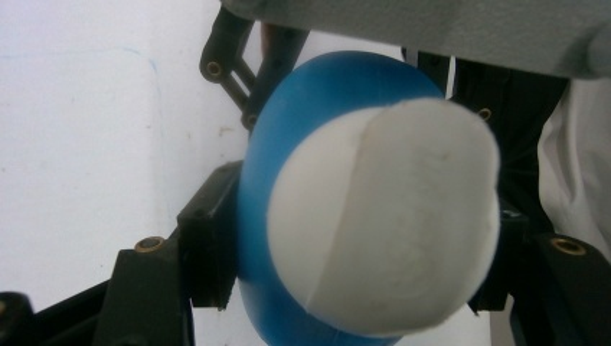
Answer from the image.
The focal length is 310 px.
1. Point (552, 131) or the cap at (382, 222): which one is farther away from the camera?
point (552, 131)
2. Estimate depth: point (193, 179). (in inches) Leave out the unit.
11.6
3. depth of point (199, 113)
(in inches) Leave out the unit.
11.6
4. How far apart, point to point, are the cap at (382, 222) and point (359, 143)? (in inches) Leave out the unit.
0.6
